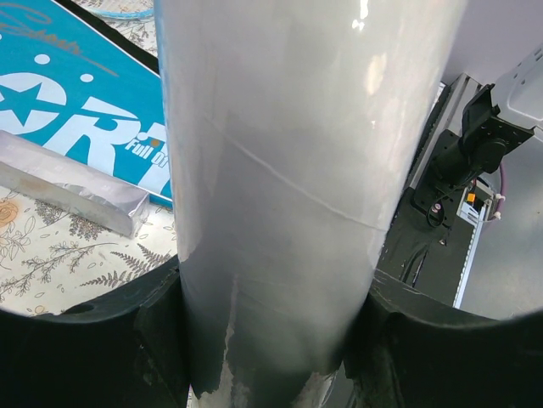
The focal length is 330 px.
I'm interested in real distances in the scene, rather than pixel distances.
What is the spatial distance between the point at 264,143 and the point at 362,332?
66mm

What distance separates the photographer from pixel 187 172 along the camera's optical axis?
0.216ft

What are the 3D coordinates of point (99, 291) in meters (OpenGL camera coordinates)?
(-0.177, -0.086, -0.337)

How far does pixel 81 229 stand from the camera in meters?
0.360

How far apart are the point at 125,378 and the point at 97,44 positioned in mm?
530

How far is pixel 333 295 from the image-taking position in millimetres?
77

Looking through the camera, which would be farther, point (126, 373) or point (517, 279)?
point (517, 279)

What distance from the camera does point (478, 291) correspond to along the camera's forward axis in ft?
1.511

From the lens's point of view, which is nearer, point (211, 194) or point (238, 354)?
point (211, 194)

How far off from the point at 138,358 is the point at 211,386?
0.128 ft

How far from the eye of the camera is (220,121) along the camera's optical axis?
57 mm

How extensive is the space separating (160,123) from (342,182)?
1.380 ft

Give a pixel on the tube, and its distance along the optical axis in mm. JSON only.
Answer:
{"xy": [280, 170], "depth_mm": 58}

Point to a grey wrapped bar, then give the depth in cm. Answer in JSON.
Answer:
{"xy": [72, 189], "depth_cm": 33.0}

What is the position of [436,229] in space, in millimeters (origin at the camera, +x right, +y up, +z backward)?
(242, -32, -485)

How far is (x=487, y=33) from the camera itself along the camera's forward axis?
64.5 centimetres

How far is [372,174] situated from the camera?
62mm

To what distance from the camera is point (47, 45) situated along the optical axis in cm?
44.7
